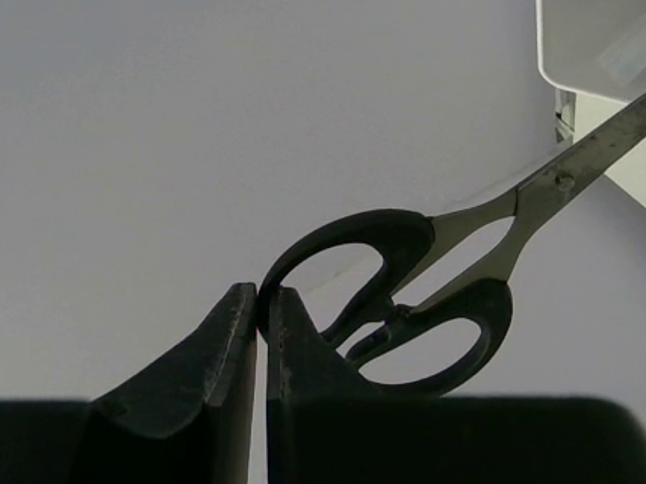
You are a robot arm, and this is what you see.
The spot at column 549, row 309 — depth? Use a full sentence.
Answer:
Seen from the camera, the spot at column 549, row 309 lies at a depth of 502 mm.
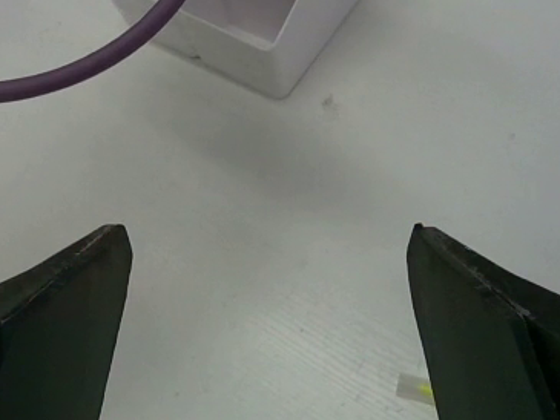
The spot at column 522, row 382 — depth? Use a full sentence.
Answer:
Seen from the camera, the spot at column 522, row 382 lies at a depth of 83 mm.
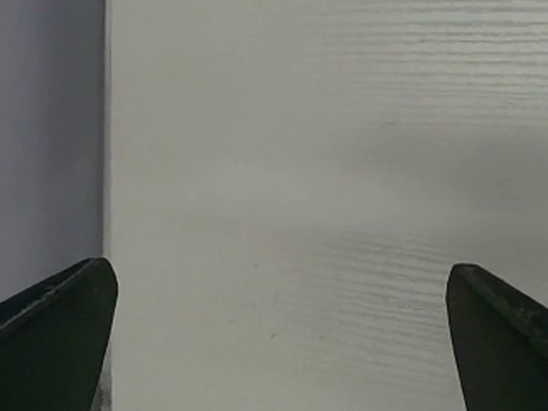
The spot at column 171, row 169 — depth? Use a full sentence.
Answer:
Seen from the camera, the spot at column 171, row 169 lies at a depth of 319 mm.
